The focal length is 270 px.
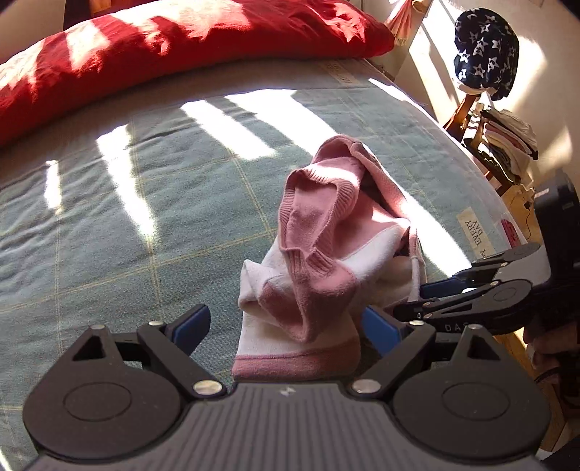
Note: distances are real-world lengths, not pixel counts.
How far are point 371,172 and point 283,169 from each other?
144mm

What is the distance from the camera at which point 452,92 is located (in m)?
1.279

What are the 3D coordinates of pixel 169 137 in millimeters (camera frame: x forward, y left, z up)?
(429, 212, 195)

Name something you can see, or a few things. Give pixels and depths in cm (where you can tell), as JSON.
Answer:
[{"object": "long red duvet", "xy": [163, 47], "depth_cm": 44.8}, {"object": "grey-green bedspread", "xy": [145, 217], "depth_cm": 34.6}, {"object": "star-patterned cloth", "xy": [485, 47]}]

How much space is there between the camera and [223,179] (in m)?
0.399

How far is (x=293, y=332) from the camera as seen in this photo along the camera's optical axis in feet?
0.800

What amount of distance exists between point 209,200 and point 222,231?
5.6 centimetres

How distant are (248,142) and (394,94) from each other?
0.524 meters

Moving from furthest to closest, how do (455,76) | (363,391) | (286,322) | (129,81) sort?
(455,76) → (129,81) → (286,322) → (363,391)

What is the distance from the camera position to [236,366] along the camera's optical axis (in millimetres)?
248

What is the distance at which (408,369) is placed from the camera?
6.8 cm

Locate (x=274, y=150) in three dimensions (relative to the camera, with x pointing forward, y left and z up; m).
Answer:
(0.444, 0.021, 0.162)

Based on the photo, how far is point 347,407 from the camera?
2.07 inches

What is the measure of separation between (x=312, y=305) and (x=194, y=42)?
0.625 m

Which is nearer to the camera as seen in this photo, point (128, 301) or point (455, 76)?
point (128, 301)

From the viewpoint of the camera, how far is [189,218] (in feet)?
1.168

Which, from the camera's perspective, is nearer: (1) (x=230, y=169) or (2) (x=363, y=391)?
(2) (x=363, y=391)

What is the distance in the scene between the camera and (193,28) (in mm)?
468
